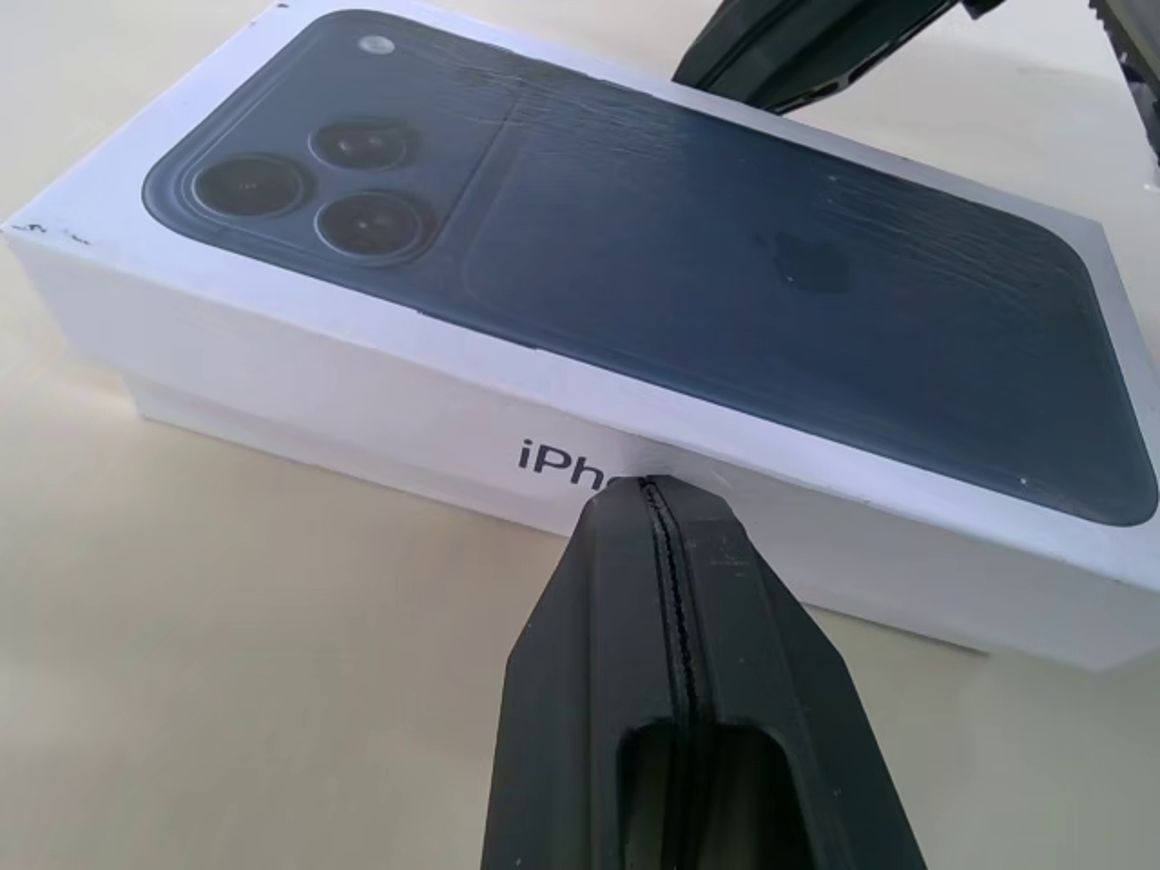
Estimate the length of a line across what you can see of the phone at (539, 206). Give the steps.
Real span ≈ 15.7 cm
Edge pixels: (219, 108), (1124, 385)
Span in the image = sqrt((1124 - 219)^2 + (385 - 108)^2) = 946 px
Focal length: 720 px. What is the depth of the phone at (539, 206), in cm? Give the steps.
Depth = focal length * real span / span in the image = 720 * 15.7 / 946 = 11.9 cm
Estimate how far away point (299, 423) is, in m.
0.112
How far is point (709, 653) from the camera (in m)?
0.062
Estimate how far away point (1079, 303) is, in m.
0.131
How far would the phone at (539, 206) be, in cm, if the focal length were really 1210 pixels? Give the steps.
Depth = focal length * real span / span in the image = 1210 * 15.7 / 946 = 20.1 cm
